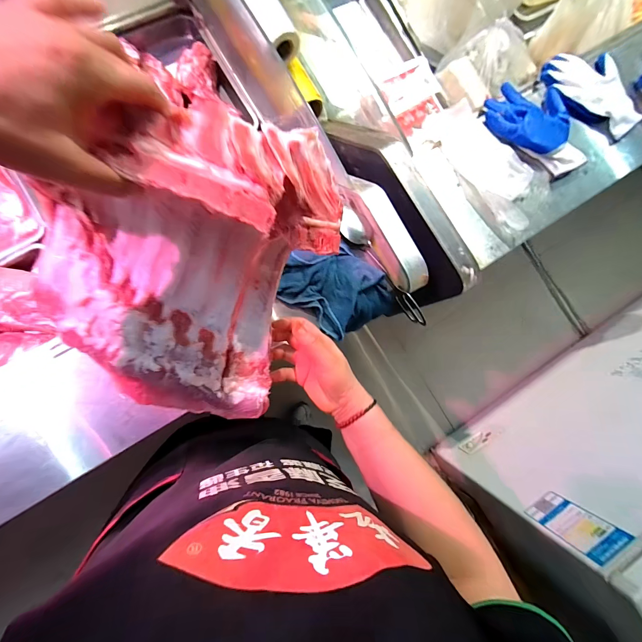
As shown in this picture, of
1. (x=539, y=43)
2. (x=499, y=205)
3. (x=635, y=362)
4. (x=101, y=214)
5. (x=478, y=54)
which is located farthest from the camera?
(x=635, y=362)

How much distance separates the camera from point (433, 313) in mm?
1440

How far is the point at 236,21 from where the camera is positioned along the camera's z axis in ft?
1.939

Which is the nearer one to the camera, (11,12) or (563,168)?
(11,12)

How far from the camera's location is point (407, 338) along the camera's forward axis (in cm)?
144.4

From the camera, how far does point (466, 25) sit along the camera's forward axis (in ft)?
2.399

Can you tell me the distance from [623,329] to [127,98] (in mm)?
1720

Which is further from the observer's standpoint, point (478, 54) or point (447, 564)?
point (478, 54)

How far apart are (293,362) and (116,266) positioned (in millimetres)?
238

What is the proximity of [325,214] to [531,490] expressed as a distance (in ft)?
3.565

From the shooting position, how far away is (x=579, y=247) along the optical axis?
165.6cm

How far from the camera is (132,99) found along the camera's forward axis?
0.215 metres

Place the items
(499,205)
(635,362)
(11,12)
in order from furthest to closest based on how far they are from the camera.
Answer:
(635,362) → (499,205) → (11,12)

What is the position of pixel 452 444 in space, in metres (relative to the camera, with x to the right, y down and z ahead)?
(0.535, 0.505, 1.263)

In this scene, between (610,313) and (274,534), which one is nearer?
(274,534)

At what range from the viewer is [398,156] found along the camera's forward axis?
1.771ft

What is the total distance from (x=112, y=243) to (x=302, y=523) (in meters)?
0.322

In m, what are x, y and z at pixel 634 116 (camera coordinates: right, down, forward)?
(0.583, -0.382, 0.577)

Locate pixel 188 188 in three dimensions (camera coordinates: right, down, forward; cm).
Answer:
(-9.9, -9.9, 23.2)

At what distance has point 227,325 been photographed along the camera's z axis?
35.7 centimetres

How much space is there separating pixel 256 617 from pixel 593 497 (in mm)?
1008

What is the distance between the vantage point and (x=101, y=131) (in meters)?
0.226

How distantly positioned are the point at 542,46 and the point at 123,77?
1093 mm
